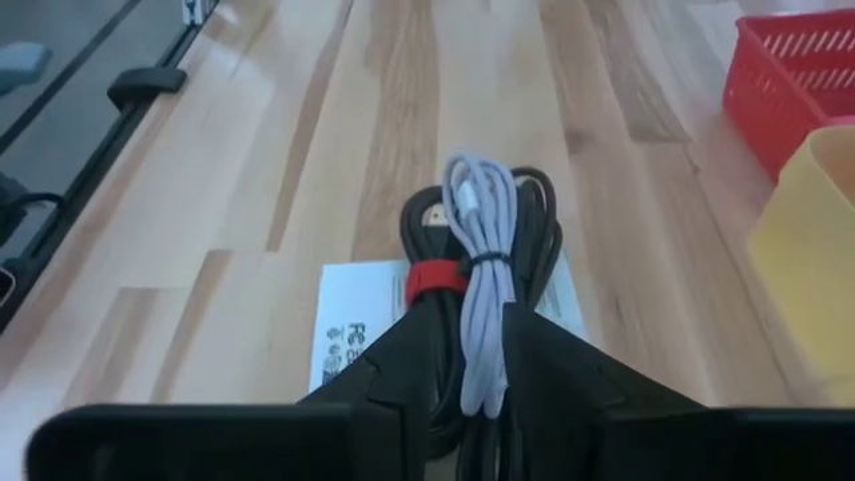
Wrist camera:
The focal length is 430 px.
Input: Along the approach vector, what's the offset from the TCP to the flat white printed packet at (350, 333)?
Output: About 6.5 cm.
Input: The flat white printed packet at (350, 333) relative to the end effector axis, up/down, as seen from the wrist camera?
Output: Down: 4.6 cm.
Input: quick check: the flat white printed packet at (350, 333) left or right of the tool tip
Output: Left.
